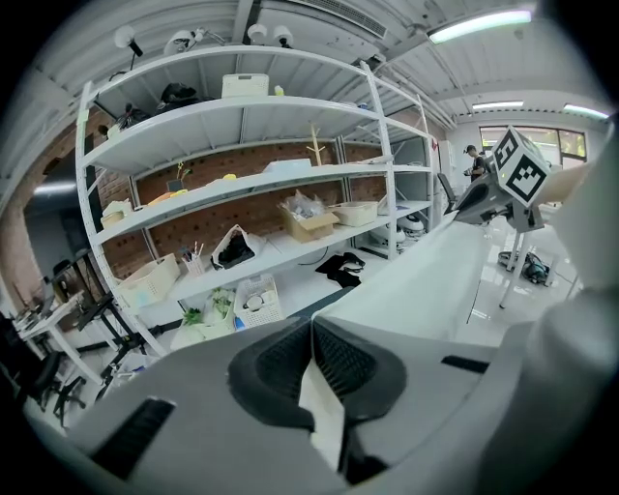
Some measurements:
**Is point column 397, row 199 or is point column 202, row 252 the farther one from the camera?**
Point column 397, row 199

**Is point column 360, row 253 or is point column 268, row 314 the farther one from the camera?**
Point column 360, row 253

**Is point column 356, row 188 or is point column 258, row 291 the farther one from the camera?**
Point column 356, row 188

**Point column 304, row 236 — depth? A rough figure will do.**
Roughly 85 centimetres

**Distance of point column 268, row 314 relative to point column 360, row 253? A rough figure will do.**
Roughly 117 centimetres

